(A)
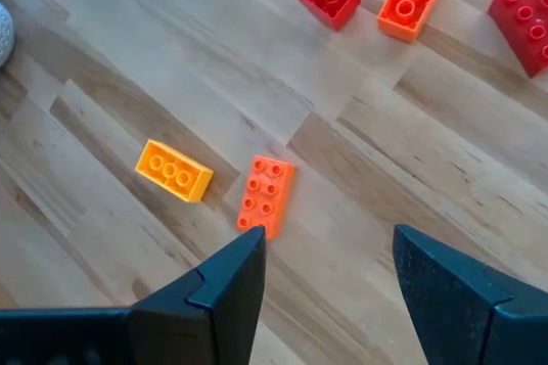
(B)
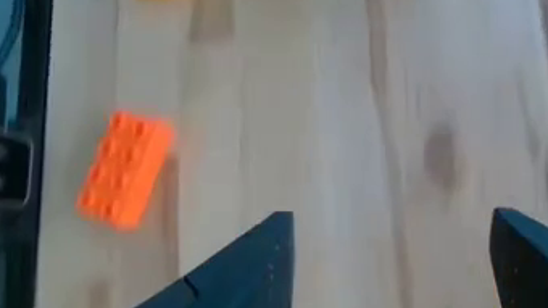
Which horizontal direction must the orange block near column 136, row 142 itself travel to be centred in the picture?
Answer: right
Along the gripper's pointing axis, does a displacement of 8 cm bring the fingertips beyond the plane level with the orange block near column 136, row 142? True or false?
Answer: false
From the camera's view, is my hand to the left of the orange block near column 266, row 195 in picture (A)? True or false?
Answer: false
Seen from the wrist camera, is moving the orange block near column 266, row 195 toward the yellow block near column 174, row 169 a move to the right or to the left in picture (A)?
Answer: left
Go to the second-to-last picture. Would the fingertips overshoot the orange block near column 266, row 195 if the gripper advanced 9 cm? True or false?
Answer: false
